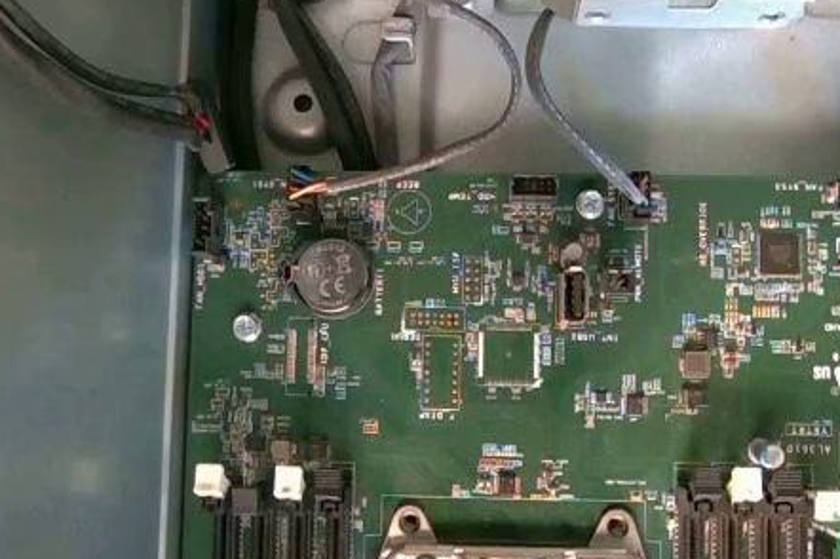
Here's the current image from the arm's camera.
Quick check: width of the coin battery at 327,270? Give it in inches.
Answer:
0.9 in
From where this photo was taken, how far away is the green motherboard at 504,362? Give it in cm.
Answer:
20.6 cm
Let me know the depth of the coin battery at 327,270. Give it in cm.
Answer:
20.4 cm
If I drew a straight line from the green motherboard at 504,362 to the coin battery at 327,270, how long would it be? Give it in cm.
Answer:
5.4 cm
